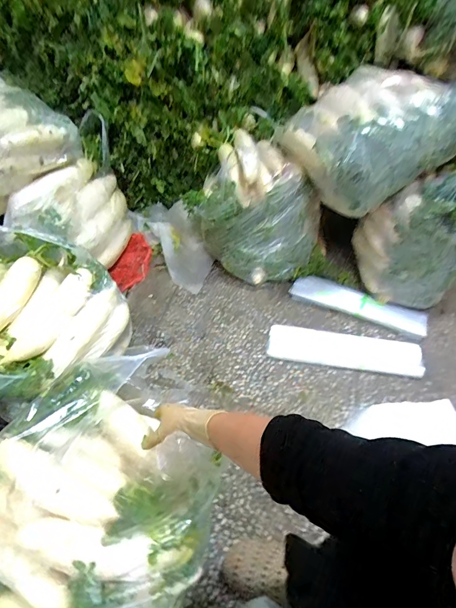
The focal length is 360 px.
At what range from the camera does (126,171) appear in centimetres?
126.1

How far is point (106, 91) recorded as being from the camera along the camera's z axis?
1139 millimetres

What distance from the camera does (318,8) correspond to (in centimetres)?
107.5

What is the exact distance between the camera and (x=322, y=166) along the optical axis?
0.913m

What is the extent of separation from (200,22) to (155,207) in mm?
584

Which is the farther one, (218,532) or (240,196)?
(240,196)

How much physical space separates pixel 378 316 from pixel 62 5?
131.1 centimetres

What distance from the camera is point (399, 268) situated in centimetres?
100.5

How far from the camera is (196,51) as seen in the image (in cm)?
108.6

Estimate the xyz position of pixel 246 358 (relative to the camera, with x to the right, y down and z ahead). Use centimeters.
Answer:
(5.3, 15.2, 101.6)

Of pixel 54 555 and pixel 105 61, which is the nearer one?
pixel 54 555

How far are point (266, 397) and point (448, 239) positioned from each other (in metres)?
0.601

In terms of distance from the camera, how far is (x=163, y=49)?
3.588ft

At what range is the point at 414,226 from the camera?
941 millimetres

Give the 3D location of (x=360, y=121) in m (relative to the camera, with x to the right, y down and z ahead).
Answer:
(0.329, -0.453, 0.902)

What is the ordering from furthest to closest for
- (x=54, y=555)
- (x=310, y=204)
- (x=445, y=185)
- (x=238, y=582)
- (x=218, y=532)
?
(x=310, y=204), (x=445, y=185), (x=218, y=532), (x=238, y=582), (x=54, y=555)

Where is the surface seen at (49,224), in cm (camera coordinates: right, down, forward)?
(-46.5, -20.7, 94.5)

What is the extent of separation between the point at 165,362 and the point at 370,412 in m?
0.548

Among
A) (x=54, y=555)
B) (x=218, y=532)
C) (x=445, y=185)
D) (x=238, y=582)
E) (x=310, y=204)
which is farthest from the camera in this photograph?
(x=310, y=204)

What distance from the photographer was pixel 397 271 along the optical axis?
101.1cm

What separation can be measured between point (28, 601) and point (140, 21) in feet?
4.510

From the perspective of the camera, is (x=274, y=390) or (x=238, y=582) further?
(x=274, y=390)

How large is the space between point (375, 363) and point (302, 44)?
101.4 centimetres
